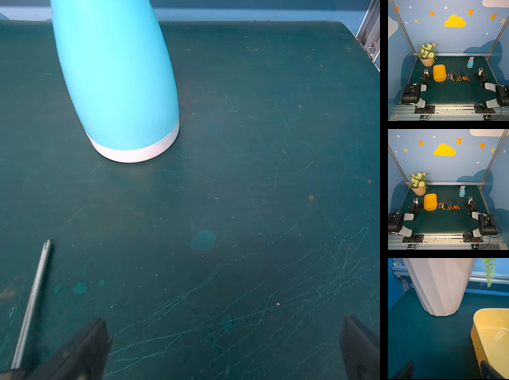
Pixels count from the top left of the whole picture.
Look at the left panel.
Query: To get my fingers lined up with the blue spray bottle at (x=117, y=79), which way and how far do I move sideways (inches)? Format: JSON Use signs: + is right.
Result: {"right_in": -2.8}
Query: Advance the TCP 2 inches along its approach direction: would it remain short of the blue spray bottle at (x=117, y=79)? Format: JSON
Result: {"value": true}
Query: Quick one: in the hand's frame, is the blue spray bottle at (x=117, y=79) up or down from the tool line, and how far (inches)? Format: JSON Use signs: + is up.
Result: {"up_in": 3.1}
